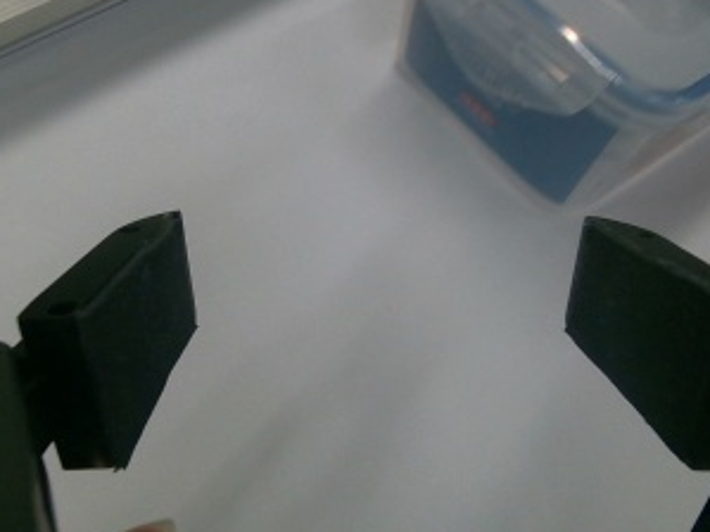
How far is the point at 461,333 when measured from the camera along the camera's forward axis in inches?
7.03

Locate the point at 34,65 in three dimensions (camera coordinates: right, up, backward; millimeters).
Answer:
(-139, 87, -217)

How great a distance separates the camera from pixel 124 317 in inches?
3.08

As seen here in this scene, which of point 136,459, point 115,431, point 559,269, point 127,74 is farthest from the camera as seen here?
point 127,74

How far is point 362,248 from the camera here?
191mm

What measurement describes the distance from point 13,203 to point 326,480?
14.8cm

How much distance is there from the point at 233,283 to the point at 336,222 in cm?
4.5

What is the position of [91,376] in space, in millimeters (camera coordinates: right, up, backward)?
(-37, -15, -71)

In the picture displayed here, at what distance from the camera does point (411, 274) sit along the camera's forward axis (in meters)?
0.188

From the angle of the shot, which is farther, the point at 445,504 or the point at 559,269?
the point at 559,269

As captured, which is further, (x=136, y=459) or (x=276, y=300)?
(x=276, y=300)

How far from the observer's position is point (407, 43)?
0.235m

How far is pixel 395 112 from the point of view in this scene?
0.227 meters

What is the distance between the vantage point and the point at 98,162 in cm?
19.6

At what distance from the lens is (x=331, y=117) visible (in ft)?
0.727

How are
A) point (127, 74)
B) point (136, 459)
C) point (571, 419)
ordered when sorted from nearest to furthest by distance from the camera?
point (136, 459), point (571, 419), point (127, 74)

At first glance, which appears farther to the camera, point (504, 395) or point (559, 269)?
point (559, 269)

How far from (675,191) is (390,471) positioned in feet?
0.570

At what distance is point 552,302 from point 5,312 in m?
0.186

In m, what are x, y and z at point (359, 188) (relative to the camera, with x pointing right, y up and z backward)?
(0.002, 0.031, -0.204)

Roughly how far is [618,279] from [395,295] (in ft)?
0.310

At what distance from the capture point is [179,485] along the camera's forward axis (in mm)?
144

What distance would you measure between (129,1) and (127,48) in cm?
3.4
